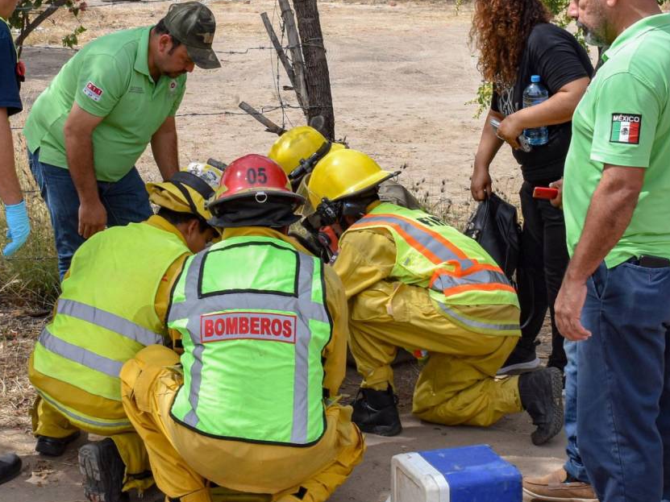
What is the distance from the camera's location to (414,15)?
78.1ft

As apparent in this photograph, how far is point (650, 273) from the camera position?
302cm

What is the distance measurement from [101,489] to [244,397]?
824 millimetres

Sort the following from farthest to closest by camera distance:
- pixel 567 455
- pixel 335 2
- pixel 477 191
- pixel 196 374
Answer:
pixel 335 2 → pixel 477 191 → pixel 567 455 → pixel 196 374

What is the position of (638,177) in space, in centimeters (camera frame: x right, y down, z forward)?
(80, -19, 291)

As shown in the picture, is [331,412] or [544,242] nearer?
[331,412]

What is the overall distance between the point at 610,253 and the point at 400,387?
242 centimetres

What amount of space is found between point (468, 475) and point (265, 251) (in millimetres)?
985

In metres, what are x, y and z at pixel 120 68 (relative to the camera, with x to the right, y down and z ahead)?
(-0.90, -0.76, 4.53)

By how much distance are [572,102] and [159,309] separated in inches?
74.4

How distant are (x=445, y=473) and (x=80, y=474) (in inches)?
59.6

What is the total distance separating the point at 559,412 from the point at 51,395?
2049mm

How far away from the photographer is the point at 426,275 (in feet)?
14.5

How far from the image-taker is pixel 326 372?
3770 millimetres

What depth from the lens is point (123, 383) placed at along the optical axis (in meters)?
3.78

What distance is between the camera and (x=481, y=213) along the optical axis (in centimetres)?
526

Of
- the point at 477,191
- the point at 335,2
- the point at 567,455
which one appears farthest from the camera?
the point at 335,2

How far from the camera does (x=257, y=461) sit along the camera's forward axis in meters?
3.42

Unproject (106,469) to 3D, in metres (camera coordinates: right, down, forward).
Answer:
(-0.81, 0.77, 3.86)

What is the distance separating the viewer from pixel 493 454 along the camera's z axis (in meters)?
3.80

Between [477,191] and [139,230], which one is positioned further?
[477,191]

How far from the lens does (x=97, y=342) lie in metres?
3.91

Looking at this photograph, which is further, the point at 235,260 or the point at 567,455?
the point at 567,455
